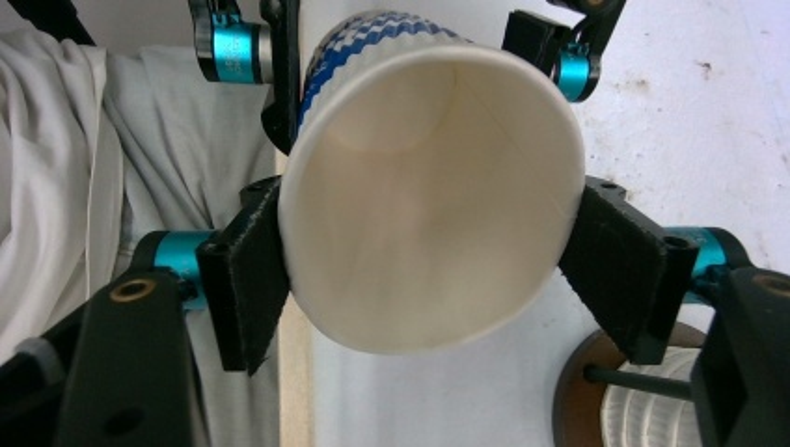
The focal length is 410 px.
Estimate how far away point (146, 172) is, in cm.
28.2
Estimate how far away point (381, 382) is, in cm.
19.5
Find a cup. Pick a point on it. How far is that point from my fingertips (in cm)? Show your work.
Where the fingertips would meet: at (426, 246), depth ≈ 11.2 cm
Cup: at (435, 176), depth ≈ 15.4 cm
Ahead = object depth − fingertip depth = 15.4 − 11.2 = 4.2 cm
Right of the fingertips ≈ 0.6 cm
Down from the fingertips ≈ -2.4 cm
Distance = √(ahead² + right² + down²) = √(4.2² + 0.6² + (-2.4)²) = 4.9 cm
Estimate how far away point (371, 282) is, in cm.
11.6
